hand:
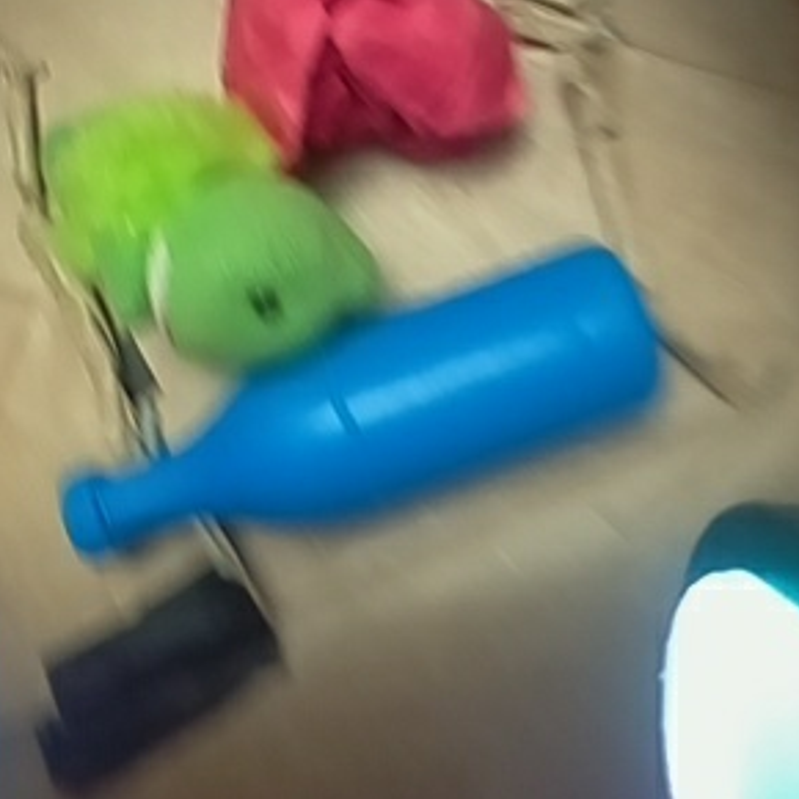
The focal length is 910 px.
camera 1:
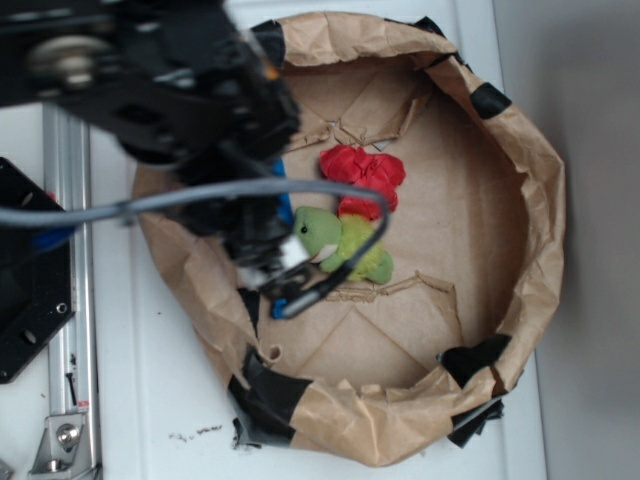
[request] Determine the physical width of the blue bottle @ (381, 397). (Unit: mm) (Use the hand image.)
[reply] Just about 31 millimetres.
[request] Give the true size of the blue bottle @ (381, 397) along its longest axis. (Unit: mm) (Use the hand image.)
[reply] Roughly 110 millimetres at its longest.
